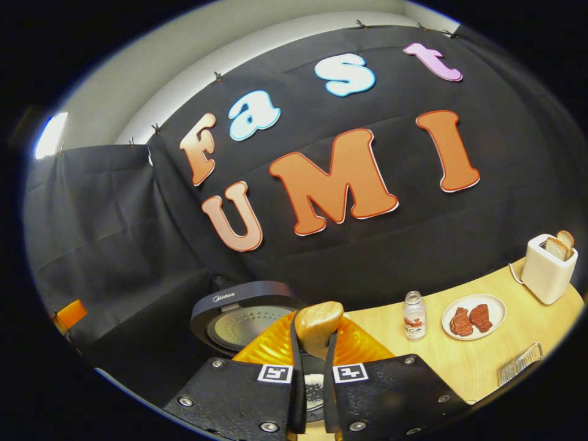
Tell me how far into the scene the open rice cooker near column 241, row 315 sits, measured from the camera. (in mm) about 266 millimetres
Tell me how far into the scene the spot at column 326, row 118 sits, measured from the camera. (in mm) about 533 millimetres
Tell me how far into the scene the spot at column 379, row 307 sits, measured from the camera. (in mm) about 636 millimetres
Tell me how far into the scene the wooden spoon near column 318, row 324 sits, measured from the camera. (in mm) about 98 millimetres
